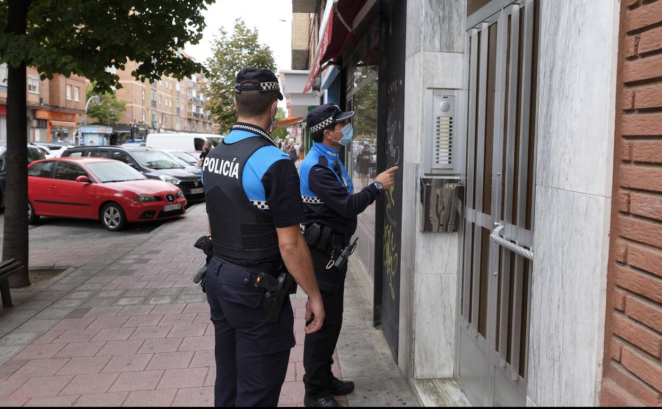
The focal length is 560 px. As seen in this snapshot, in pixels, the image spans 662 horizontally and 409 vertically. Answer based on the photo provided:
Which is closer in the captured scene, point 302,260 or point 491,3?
point 302,260

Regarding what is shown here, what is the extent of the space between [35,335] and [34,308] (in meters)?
1.00

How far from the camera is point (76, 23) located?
7.31 meters

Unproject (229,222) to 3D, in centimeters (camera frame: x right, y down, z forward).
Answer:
(-49, 9, 274)

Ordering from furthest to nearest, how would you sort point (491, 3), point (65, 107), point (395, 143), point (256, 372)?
point (65, 107), point (395, 143), point (491, 3), point (256, 372)

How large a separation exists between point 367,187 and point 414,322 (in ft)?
3.26

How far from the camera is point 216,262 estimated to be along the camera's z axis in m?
2.84

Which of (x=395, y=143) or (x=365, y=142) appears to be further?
(x=365, y=142)

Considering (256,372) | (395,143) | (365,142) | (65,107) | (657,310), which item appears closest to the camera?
(657,310)

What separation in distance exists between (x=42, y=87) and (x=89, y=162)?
43038 millimetres

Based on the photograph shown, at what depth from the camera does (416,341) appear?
3820mm

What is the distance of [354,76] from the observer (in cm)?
781

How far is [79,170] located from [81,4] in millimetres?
6280

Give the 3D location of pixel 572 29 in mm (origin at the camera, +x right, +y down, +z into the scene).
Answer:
(879, -636, 2047)

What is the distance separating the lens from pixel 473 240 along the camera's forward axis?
141 inches

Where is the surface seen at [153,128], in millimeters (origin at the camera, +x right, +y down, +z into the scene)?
(-24318, -10329, 76875)

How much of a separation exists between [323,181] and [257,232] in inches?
34.1

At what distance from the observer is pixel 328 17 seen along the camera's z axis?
19.4ft

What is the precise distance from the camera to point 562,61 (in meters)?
2.11

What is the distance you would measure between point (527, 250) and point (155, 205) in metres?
10.7

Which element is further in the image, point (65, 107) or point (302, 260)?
point (65, 107)

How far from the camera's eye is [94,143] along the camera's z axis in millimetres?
48562

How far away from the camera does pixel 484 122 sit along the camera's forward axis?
11.1ft
